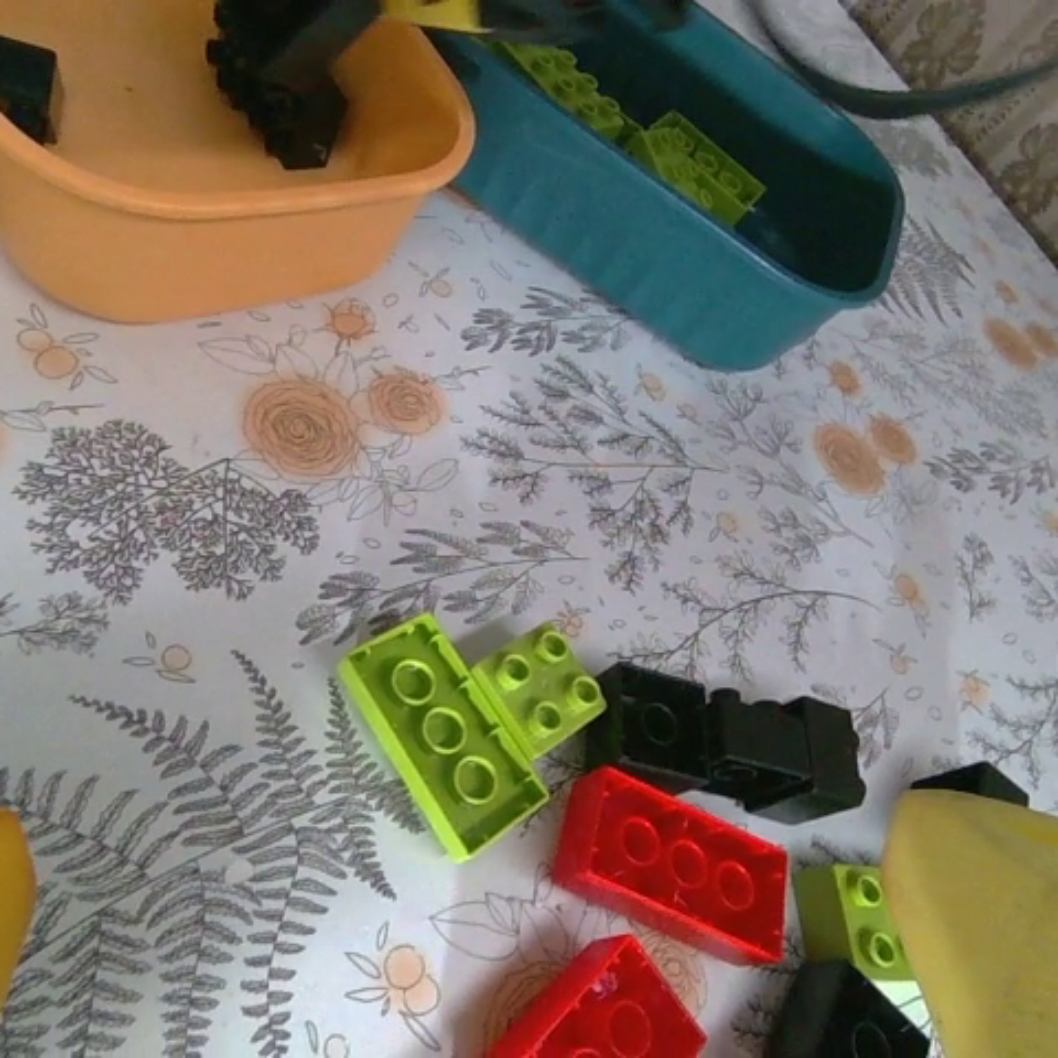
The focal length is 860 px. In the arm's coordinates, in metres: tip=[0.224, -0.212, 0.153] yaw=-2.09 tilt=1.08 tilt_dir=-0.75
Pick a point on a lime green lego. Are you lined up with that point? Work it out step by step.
Lime green lego: pixel (840, 902)
Where the gripper would land if lowered vertically: (223, 977)
Gap right in the picture ~ 0.177 m
Gap up in the picture ~ 0.024 m
Picture right, in the arm's axes = (cos(yaw), sin(yaw)) = (cos(-2.09), sin(-2.09)) = (-0.496, -0.868)
Picture up, in the arm's axes = (-sin(yaw), cos(yaw)) = (0.868, -0.496)
Move = gap right * picture right + gap up * picture up = 0.177 * (-0.496, -0.868) + 0.024 * (0.868, -0.496) = (-0.067, -0.166) m
New position = tip + move = (0.224, -0.212) + (-0.067, -0.166) = (0.157, -0.378) m
Length of the move = sqrt((-0.067)**2 + (-0.166)**2) = 0.179 m
Lined up (within 0.02 m)? 0.179 >= 0.02, so no
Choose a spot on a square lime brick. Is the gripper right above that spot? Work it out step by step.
Square lime brick: pixel (547, 695)
Where the gripper would land if lowered vertically: (223, 977)
Gap right in the picture ~ 0.080 m
Gap up in the picture ~ 0.074 m
Picture right, in the arm's axes = (cos(yaw), sin(yaw)) = (cos(-2.09), sin(-2.09)) = (-0.496, -0.868)
Picture up, in the arm's axes = (-sin(yaw), cos(yaw)) = (0.868, -0.496)
Move = gap right * picture right + gap up * picture up = 0.080 * (-0.496, -0.868) + 0.074 * (0.868, -0.496) = (0.025, -0.106) m
New position = tip + move = (0.224, -0.212) + (0.025, -0.106) = (0.249, -0.318) m
Length of the move = sqrt(0.025**2 + (-0.106)**2) = 0.109 m
Lined up (within 0.02 m)? 0.109 >= 0.02, so no
